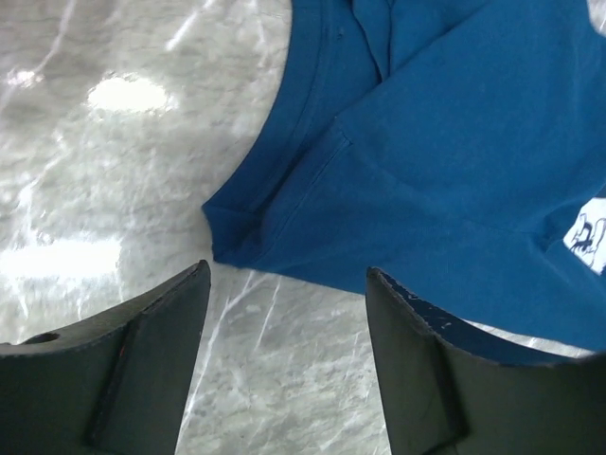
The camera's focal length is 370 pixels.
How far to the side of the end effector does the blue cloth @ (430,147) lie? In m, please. Right by 0.090m
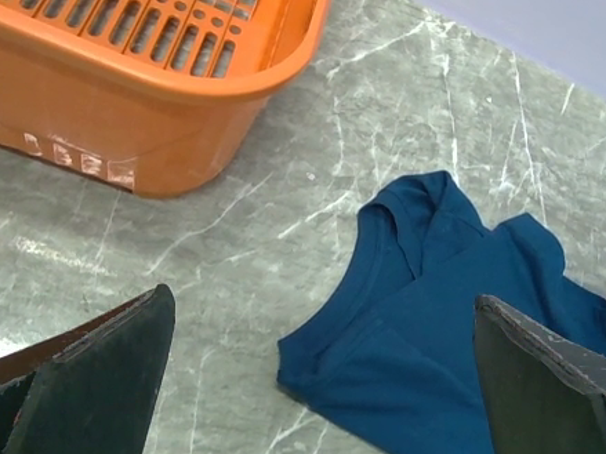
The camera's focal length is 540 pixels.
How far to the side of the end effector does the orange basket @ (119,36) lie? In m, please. Left by 0.175m
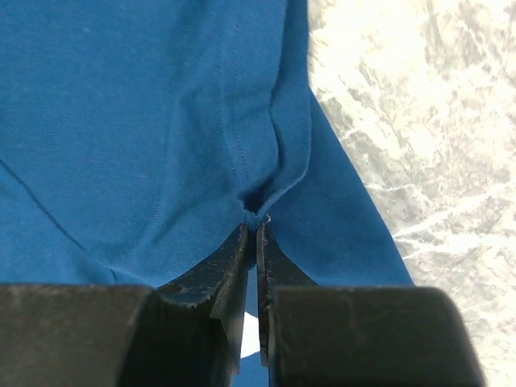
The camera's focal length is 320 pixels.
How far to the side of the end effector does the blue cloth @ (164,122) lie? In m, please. Left by 0.049m
